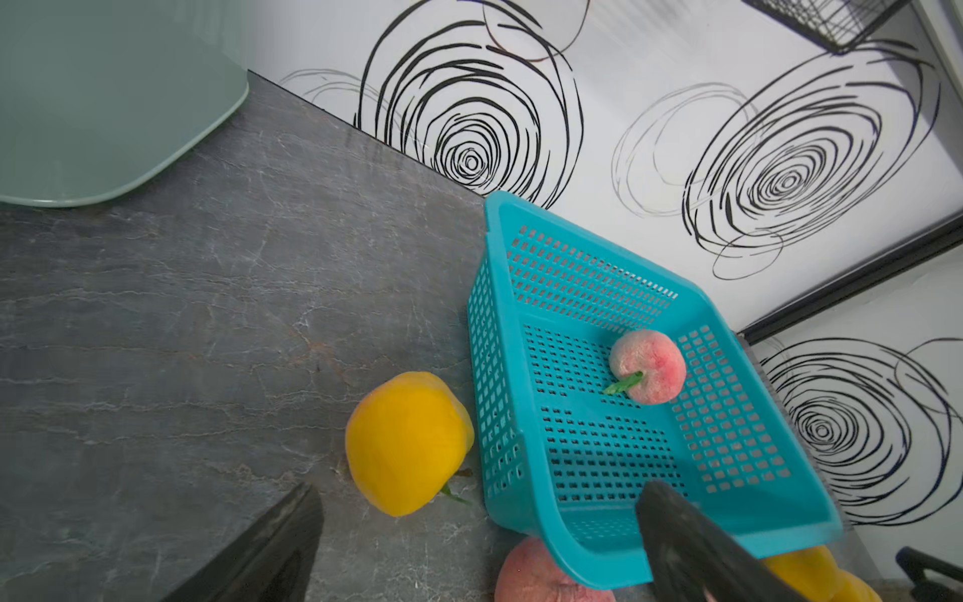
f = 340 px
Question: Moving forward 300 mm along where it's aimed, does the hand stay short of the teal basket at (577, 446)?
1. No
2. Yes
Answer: 1. No

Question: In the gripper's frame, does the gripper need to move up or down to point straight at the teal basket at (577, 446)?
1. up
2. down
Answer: 2. down

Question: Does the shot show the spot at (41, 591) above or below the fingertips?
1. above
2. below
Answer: 2. below

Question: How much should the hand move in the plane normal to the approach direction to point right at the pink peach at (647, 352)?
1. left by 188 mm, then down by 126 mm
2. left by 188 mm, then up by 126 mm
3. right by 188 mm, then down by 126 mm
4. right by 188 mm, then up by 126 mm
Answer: 3. right by 188 mm, then down by 126 mm

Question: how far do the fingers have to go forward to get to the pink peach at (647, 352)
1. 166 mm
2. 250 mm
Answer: 2. 250 mm

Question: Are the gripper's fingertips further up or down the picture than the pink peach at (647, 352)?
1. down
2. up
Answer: 1. down

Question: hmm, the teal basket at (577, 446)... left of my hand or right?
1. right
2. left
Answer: 1. right

